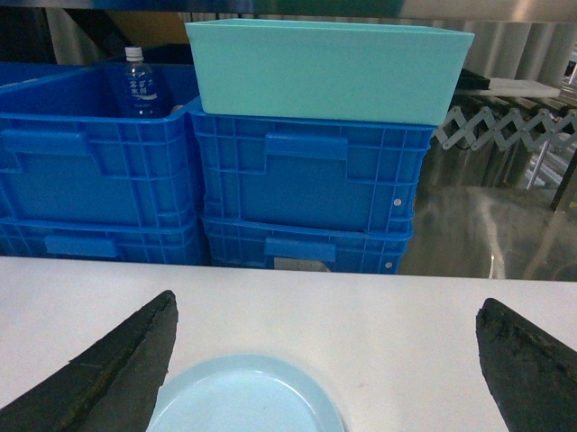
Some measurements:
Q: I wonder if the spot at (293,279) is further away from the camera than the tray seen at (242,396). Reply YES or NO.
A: YES
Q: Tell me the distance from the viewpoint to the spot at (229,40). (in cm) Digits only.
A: 40.3
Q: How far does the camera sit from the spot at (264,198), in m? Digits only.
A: 0.512
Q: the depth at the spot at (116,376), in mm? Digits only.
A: 71
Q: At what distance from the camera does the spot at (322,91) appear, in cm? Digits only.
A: 42.4
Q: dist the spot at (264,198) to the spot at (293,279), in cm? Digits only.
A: 12.1
